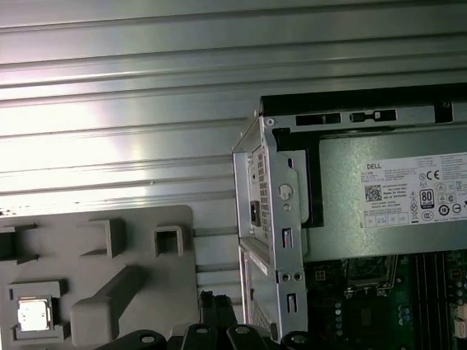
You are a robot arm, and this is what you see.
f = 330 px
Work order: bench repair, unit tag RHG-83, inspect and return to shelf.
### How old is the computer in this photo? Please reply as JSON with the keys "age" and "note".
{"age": null, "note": "The photo can't show how old the computer is."}

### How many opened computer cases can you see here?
There is one opened computer case.

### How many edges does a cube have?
Twelve edges

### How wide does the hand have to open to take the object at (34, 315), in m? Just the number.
0.034

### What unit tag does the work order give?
The unit tag is RHG-83.

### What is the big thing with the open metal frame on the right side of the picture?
It is an opened desktop computer case.

